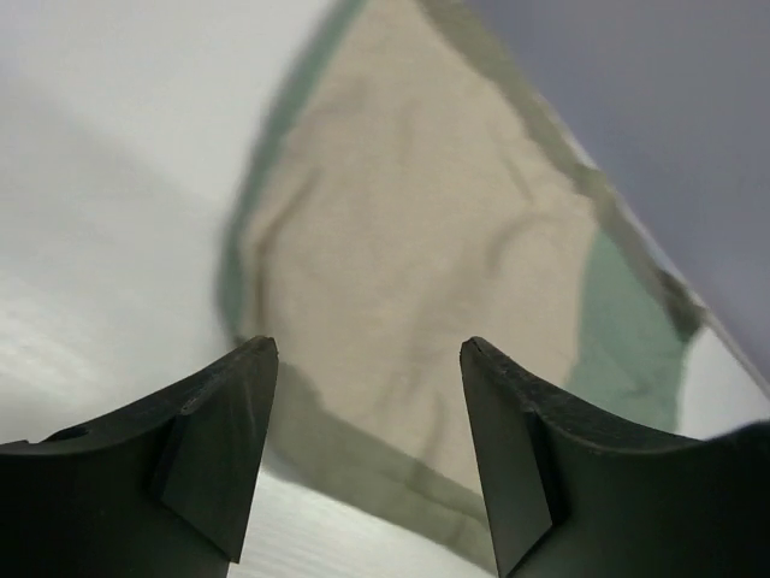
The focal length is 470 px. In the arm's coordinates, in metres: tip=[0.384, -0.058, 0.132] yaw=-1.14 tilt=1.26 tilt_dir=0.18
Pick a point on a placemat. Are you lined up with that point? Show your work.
Placemat: at (408, 241)
Spot straight below the gripper: (240, 379)
Gap right in the image ≈ 0.108 m
Gap up in the image ≈ 0.101 m
Image right, in the arm's axes = (cos(yaw), sin(yaw)) = (cos(-1.14), sin(-1.14)) = (0.418, -0.909)
Image up, in the arm's axes = (-sin(yaw), cos(yaw)) = (0.909, 0.418)
Move = gap right × image right + gap up × image up = 0.108 × (0.418, -0.909) + 0.101 × (0.909, 0.418) = (0.137, -0.056) m
Goal = tip + move = (0.384, -0.058) + (0.137, -0.056) = (0.521, -0.114) m
Distance to move = √(0.137² + (-0.056)²) = 0.148 m
Lined up (within 0.02 m)? 0.148 ≥ 0.02, so no
